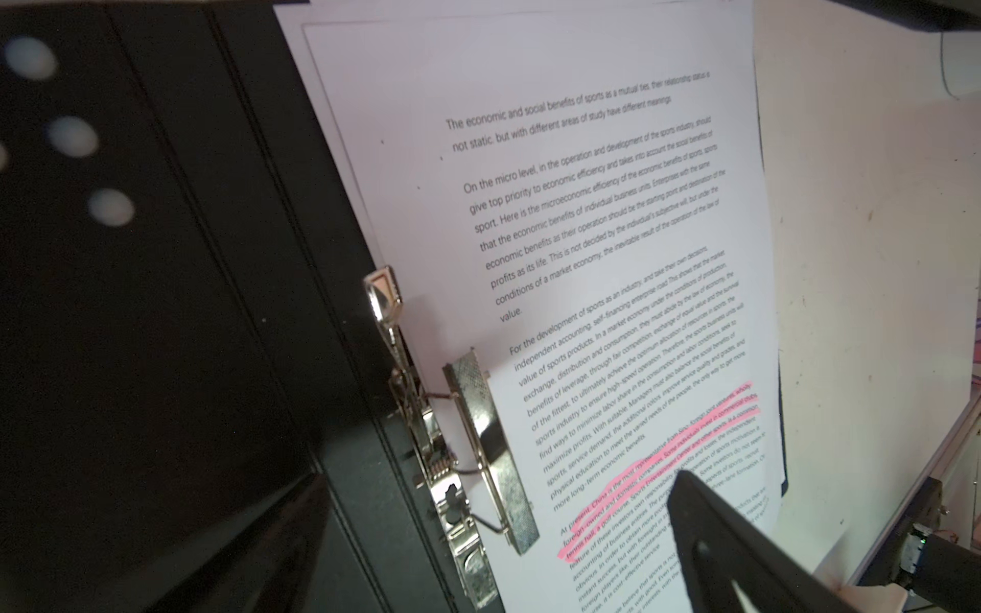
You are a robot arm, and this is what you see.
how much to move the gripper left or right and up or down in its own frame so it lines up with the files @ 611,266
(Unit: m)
You'd move 0.055m to the right and 0.032m up.
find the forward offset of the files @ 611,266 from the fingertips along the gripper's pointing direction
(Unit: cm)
Still 8.2cm.
